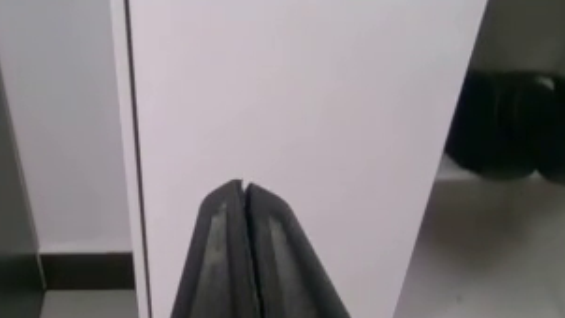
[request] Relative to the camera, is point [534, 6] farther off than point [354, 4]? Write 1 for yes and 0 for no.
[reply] 1
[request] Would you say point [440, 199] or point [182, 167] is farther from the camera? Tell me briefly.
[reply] The farther one is point [440, 199].
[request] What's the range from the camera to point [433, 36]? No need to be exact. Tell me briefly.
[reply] That's 45 centimeters.
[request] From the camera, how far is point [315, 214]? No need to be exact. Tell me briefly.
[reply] About 52 centimeters.
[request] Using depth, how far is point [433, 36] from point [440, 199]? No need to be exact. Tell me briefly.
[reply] Best guess: 43 centimeters.
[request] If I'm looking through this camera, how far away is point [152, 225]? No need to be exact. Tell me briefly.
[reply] The camera is 50 centimeters from point [152, 225].
